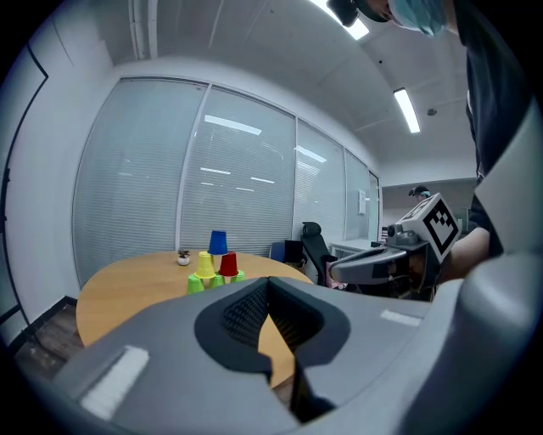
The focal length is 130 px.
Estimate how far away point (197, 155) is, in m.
0.93
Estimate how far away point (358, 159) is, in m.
2.23
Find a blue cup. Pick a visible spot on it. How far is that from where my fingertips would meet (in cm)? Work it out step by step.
Where the fingertips would meet: at (278, 275), depth ~ 11.0 cm
Blue cup: at (218, 241), depth ~ 40.0 cm
Ahead = object depth - fingertip depth = 40.0 - 11.0 = 29.0 cm
Right of the fingertips ~ -17.6 cm
Down from the fingertips ~ 3.0 cm
Straight-line distance = sqrt(ahead**2 + right**2 + down**2) = sqrt(29.0**2 + (-17.6)**2 + 3.0**2) = 34.1 cm
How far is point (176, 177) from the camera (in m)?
0.85
